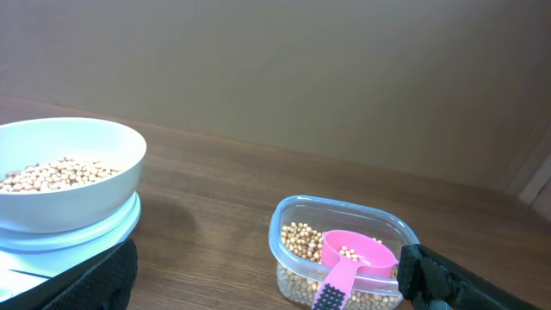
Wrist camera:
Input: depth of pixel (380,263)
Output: 29.2cm
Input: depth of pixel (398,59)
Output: 54.2cm
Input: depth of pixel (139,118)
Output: 63.8cm
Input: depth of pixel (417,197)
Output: 54.4cm
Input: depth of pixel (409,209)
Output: 49.9cm
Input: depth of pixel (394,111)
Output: 58.4cm
